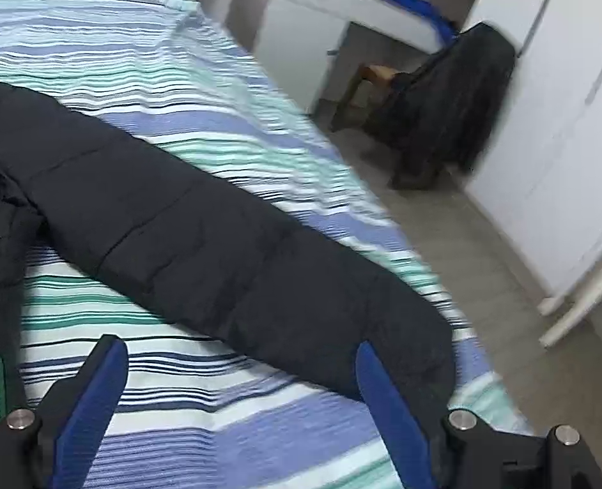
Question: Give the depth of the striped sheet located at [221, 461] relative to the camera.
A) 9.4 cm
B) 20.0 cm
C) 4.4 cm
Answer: B

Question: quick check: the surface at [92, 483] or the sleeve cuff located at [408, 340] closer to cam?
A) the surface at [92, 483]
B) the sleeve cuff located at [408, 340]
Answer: A

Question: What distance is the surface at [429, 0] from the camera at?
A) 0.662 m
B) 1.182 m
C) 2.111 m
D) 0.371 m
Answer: C

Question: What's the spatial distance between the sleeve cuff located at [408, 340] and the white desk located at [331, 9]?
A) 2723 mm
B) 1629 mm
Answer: B

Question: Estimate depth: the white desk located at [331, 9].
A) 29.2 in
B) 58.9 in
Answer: B

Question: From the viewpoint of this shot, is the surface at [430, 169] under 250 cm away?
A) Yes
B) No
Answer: A

